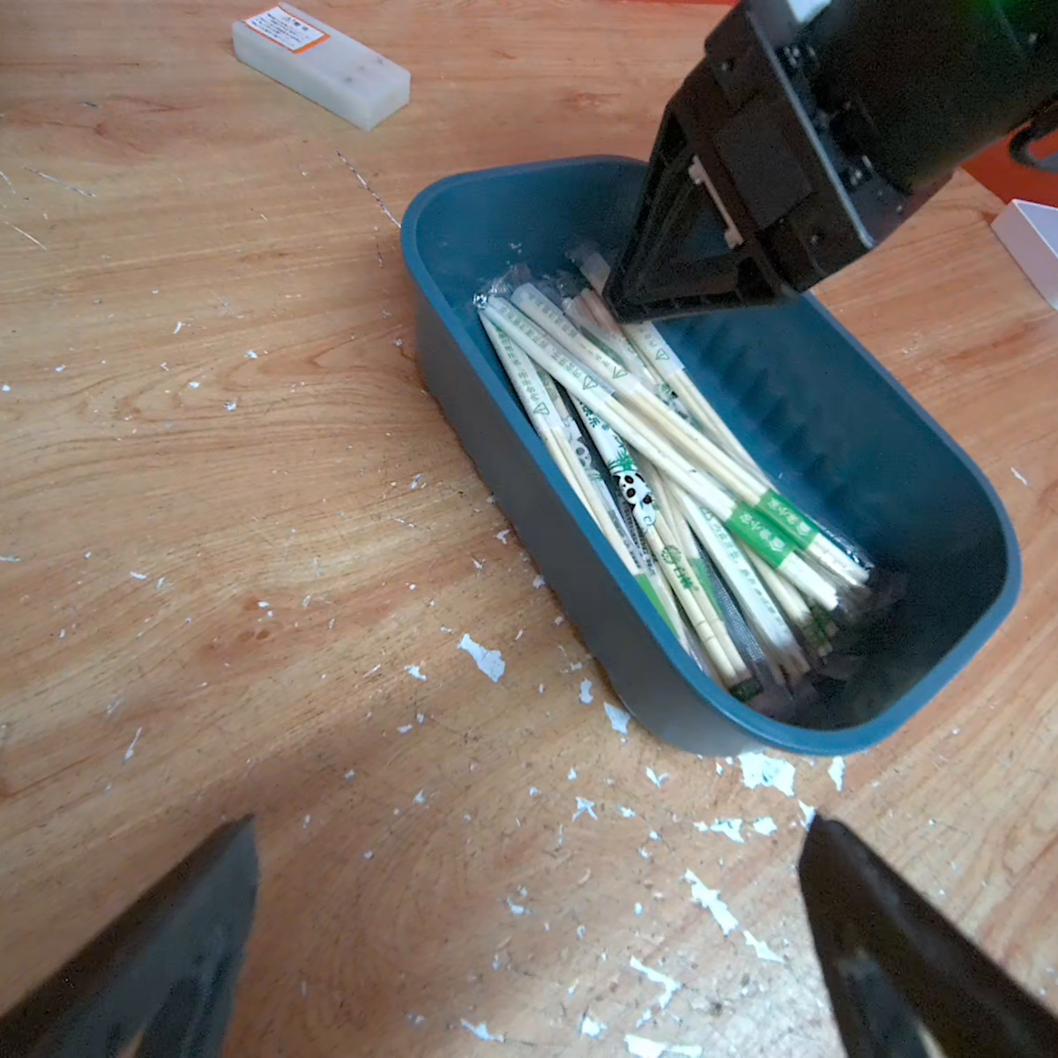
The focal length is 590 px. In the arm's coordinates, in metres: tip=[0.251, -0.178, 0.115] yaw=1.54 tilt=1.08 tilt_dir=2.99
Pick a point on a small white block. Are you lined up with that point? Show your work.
Small white block: pixel (320, 63)
Spot straight below the gripper: (447, 891)
Gap right in the picture ≈ -0.108 m
Gap up in the picture ≈ 0.397 m
Picture right, in the arm's axes = (cos(yaw), sin(yaw)) = (cos(1.54), sin(1.54)) = (0.031, 1.000)
Picture up, in the arm's axes = (-sin(yaw), cos(yaw)) = (-1.000, 0.031)
Move = gap right · picture right + gap up · picture up = -0.108 · (0.031, 1.000) + 0.397 · (-1.000, 0.031) = (-0.400, -0.096) m
Target = tip + move = (0.251, -0.178) + (-0.400, -0.096) = (-0.149, -0.274) m
Length of the move = √((-0.400)² + (-0.096)²) = 0.411 m
Lined up (within 0.02 m)? 0.411 ≥ 0.02, so no
